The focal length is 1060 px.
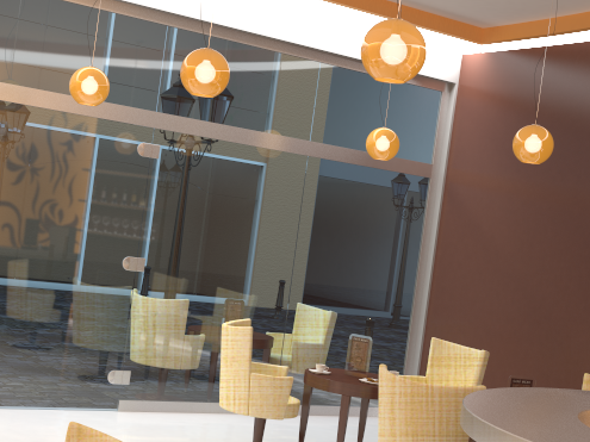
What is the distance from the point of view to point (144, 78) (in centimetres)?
913

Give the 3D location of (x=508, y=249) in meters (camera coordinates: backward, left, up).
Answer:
(-10.11, -2.03, -0.27)

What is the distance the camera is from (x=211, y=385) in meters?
9.69

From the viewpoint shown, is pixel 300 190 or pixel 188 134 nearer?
pixel 188 134

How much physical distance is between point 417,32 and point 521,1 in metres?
4.82

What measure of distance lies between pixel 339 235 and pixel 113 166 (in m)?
2.48

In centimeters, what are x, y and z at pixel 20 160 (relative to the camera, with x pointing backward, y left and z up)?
(-857, 223, 49)

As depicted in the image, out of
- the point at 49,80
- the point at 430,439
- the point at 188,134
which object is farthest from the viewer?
the point at 188,134

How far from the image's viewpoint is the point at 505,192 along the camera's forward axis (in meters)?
10.2

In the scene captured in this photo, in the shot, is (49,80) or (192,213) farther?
(192,213)

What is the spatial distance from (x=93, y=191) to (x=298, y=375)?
279cm

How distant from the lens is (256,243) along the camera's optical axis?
987cm

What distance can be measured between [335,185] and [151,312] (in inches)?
89.0

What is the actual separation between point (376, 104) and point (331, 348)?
2.46 meters

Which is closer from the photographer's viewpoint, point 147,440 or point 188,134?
point 147,440

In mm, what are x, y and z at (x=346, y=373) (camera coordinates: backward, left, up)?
(-8480, -411, -1226)

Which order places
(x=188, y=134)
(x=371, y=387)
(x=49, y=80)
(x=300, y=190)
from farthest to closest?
(x=300, y=190), (x=188, y=134), (x=49, y=80), (x=371, y=387)

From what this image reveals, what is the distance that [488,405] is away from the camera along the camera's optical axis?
4738 mm

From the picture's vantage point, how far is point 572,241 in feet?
31.0

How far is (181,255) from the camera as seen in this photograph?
9441 millimetres

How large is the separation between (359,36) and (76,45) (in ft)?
9.39

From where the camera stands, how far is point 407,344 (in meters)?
11.0

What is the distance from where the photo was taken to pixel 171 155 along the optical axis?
932 cm
